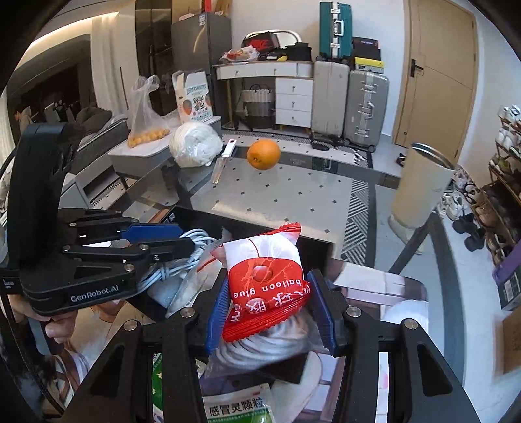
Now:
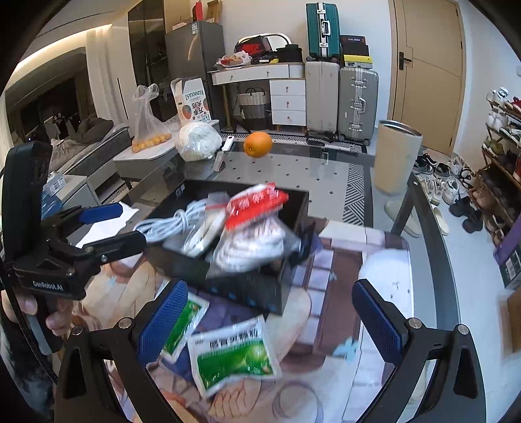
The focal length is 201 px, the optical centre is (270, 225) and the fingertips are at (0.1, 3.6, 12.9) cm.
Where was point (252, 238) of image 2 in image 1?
[266, 337]
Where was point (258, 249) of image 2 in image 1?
[273, 351]
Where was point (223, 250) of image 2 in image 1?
[228, 348]
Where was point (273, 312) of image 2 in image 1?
[279, 379]
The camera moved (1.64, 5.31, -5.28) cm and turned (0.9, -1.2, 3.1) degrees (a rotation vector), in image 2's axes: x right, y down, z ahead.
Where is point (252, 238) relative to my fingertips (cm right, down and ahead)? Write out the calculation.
In image 1: (266, 337)
Lens distortion: too large to triangulate
Depth by eye ≈ 15.1 cm
Right of the camera = (x - centre x) · depth / focal length = (252 - 270) · 15.1 / 201 = -1.4 cm
Down from the camera = (y - centre y) · depth / focal length = (238 - 225) · 15.1 / 201 = 1.0 cm
Offset = (right, down, depth) - fingertips = (-1.4, 1.0, 15.1) - (0.1, 3.6, 12.9) = (-1.5, -2.6, 2.2) cm
Would the fingertips close on that exact spot? no
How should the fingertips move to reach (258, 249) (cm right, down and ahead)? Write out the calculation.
In image 1: (273, 351)
Lens distortion: too large to triangulate
Depth by eye ≈ 14.5 cm
Right of the camera = (x - centre x) · depth / focal length = (258 - 270) · 14.5 / 201 = -0.9 cm
Down from the camera = (y - centre y) · depth / focal length = (249 - 225) · 14.5 / 201 = 1.7 cm
Offset = (right, down, depth) - fingertips = (-0.9, 1.7, 14.5) - (0.1, 3.6, 12.9) = (-1.0, -1.9, 1.6) cm
Would the fingertips close on that exact spot? no
